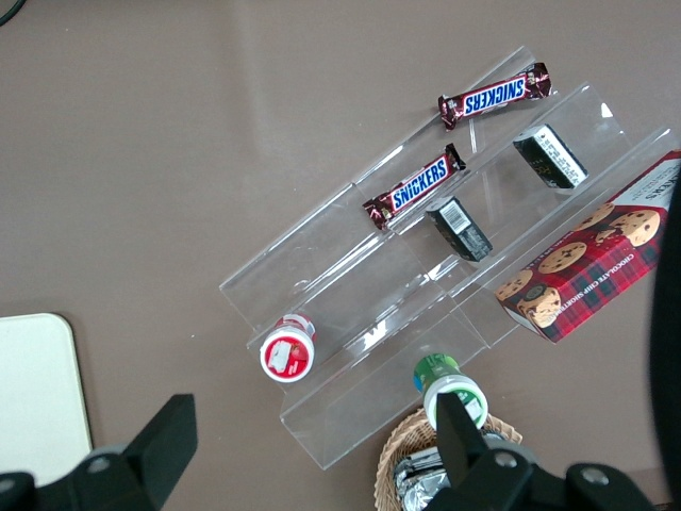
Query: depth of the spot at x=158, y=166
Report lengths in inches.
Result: In this image, the depth of the spot at x=158, y=166 is roughly 22.3 in.
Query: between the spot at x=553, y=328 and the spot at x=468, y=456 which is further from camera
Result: Given the spot at x=553, y=328 and the spot at x=468, y=456, the farther one from the lens is the spot at x=553, y=328.
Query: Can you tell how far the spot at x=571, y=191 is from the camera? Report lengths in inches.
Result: The spot at x=571, y=191 appears at a camera distance of 18.3 in.
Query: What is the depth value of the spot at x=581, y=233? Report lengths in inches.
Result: The spot at x=581, y=233 lies at roughly 16.2 in from the camera.
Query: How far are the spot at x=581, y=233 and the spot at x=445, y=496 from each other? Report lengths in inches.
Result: A string stretched from the spot at x=581, y=233 to the spot at x=445, y=496 would measure 15.3 in.
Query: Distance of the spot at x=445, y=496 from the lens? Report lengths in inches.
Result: By my estimate, the spot at x=445, y=496 is 3.5 in from the camera.
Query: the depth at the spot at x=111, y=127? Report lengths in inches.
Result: Looking through the camera, the spot at x=111, y=127 is about 22.1 in away.
